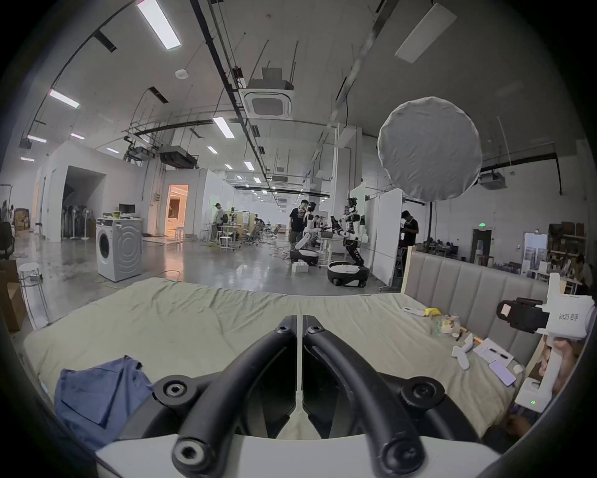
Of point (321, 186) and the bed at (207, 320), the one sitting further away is point (321, 186).
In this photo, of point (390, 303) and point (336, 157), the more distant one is point (336, 157).
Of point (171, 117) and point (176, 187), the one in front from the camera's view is point (171, 117).
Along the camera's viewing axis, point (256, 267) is 373 centimetres out.
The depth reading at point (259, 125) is 629 centimetres.
